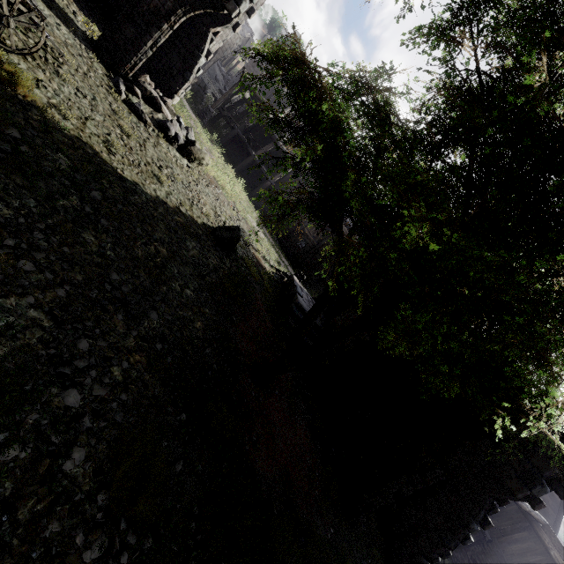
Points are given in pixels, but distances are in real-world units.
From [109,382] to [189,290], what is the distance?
3.51 meters

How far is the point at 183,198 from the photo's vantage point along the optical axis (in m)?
10.3

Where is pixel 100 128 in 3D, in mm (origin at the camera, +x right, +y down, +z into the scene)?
(-5009, -4233, 7762)

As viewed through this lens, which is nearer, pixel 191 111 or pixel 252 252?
pixel 252 252

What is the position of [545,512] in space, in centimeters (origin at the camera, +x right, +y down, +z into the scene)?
(1987, 1740, 2130)

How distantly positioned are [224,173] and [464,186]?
596 inches

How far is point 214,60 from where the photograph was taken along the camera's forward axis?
28.5 meters

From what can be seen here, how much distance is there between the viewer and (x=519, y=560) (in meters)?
15.3

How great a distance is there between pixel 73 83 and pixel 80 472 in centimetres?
937

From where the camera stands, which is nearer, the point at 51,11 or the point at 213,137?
the point at 51,11

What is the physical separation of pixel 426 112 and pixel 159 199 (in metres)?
7.27

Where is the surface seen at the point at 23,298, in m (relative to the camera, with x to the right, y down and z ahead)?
(-3.54, 0.22, 3.86)

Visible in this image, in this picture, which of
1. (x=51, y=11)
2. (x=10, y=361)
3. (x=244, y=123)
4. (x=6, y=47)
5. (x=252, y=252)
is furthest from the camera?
(x=244, y=123)

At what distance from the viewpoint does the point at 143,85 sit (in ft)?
34.7

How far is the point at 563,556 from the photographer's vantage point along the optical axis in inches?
573

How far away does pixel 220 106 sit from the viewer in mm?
22141

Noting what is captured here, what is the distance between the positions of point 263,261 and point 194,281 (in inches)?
328

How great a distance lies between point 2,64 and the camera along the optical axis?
5.67 m

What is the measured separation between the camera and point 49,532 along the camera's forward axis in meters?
2.86

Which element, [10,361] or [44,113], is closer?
[10,361]

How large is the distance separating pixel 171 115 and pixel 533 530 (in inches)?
1124

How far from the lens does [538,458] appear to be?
22.8ft

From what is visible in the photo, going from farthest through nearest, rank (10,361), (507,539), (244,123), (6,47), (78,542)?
(244,123) > (507,539) > (6,47) > (10,361) > (78,542)
